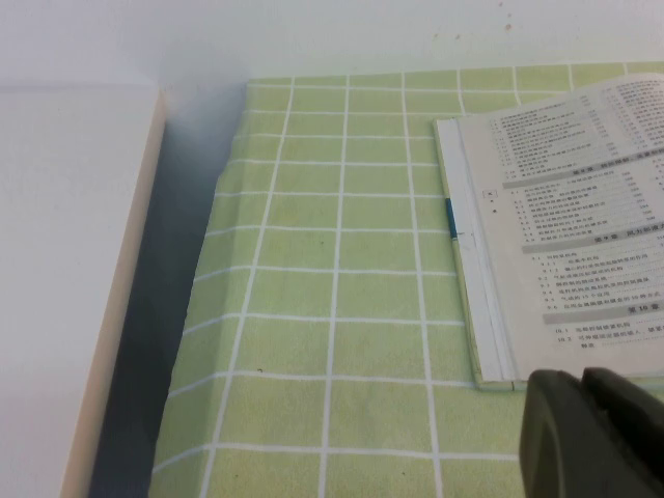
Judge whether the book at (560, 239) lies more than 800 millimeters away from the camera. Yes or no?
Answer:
No
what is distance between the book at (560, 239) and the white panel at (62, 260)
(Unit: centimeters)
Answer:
Looks like 32.0 centimeters.
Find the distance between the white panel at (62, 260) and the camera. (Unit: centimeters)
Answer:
About 41.8 centimeters from the camera.
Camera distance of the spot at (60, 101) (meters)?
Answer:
Somewhere near 0.587 meters.
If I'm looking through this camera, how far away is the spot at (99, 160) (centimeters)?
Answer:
I'd estimate 50.9 centimeters.
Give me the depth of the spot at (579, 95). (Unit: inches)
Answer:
Roughly 19.4 inches from the viewpoint.
